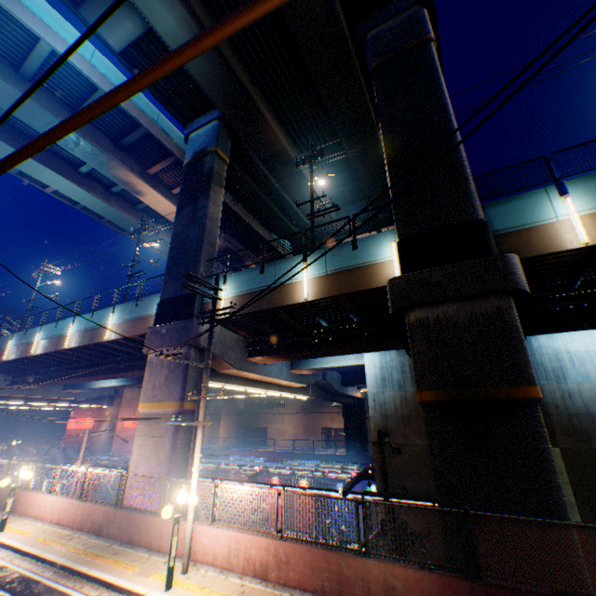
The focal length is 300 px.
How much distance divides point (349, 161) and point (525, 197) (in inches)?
729

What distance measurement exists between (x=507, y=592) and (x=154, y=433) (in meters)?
14.1

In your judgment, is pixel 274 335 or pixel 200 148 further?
pixel 200 148

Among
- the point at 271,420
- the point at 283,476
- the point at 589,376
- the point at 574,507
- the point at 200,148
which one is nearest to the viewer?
the point at 574,507

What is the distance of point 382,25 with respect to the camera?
16703 millimetres

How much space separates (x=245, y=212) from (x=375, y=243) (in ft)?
75.5

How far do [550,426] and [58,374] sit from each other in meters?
37.9

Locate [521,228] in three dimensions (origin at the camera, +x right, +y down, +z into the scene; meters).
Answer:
(7.89, -2.45, 10.54)

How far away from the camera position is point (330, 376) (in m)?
29.8

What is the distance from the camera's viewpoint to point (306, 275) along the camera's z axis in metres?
14.2

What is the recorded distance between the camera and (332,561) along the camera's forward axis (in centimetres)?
782

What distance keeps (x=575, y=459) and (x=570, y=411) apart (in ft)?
7.15

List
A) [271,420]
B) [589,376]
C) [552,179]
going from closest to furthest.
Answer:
[552,179] → [589,376] → [271,420]

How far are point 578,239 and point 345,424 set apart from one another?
36.3 meters

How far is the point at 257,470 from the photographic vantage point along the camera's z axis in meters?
21.6

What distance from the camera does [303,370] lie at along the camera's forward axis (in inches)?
904

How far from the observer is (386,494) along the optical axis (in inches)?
376

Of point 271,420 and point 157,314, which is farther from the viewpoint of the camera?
point 271,420

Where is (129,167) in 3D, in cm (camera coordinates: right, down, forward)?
(-1381, -1075, 2448)

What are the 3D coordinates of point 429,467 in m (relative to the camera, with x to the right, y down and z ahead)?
(7.39, 9.48, 16.72)

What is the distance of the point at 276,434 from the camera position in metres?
56.5

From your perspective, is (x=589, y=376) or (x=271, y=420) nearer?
(x=589, y=376)

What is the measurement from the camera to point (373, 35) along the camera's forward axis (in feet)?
55.0
